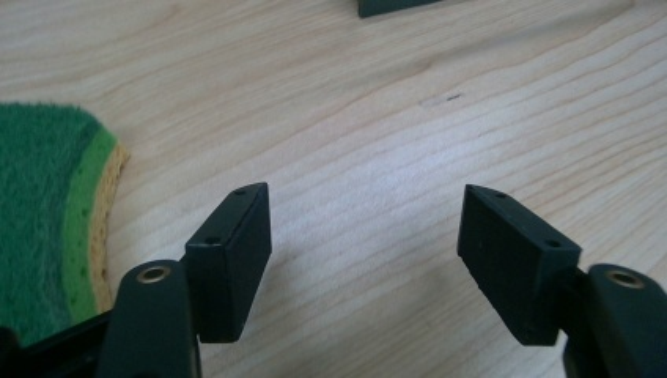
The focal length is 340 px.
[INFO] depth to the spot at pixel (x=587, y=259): 0.116m.
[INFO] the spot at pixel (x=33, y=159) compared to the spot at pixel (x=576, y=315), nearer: The spot at pixel (x=576, y=315).
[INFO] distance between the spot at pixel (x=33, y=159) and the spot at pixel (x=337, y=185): 0.093m.
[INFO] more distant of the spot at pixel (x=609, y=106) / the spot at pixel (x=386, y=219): The spot at pixel (x=609, y=106).
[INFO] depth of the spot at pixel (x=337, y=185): 0.127m.
